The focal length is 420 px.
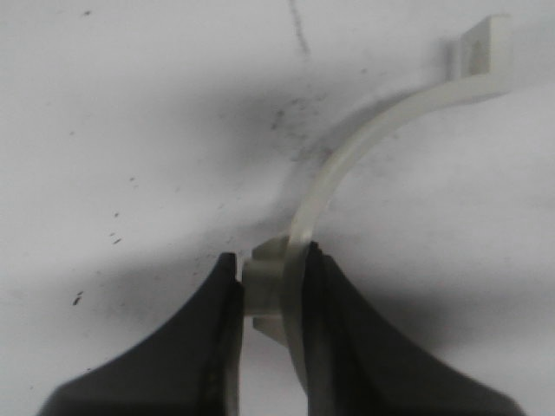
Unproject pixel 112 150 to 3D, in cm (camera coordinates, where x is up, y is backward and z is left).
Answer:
(1.3, -14.3, 5.6)

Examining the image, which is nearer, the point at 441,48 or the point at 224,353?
the point at 224,353

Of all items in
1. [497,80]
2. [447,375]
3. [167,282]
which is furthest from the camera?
[167,282]

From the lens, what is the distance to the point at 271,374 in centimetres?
15.0

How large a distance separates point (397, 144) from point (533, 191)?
4.9 centimetres

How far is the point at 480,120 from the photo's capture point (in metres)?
0.144

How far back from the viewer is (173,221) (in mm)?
146

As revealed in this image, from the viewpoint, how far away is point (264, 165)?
0.473ft

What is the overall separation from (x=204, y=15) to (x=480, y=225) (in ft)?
0.383

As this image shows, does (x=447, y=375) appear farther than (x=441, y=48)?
No

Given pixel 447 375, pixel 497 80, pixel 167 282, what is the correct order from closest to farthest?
pixel 447 375, pixel 497 80, pixel 167 282

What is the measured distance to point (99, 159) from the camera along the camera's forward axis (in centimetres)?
14.4

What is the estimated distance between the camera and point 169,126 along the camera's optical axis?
143 mm

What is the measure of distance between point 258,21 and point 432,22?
2.24 inches

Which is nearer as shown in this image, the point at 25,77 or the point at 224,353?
the point at 224,353

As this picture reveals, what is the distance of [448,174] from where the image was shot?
145 millimetres

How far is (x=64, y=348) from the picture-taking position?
0.488 feet

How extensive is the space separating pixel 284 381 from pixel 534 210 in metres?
0.105

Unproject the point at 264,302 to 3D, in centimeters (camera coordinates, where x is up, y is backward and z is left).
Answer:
(-3.4, -12.5, 0.4)

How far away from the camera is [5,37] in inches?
5.51

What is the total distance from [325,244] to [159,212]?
0.058 metres

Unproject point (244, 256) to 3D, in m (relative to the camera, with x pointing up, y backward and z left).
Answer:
(-0.024, -0.147, 0.012)

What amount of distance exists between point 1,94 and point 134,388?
12.3cm
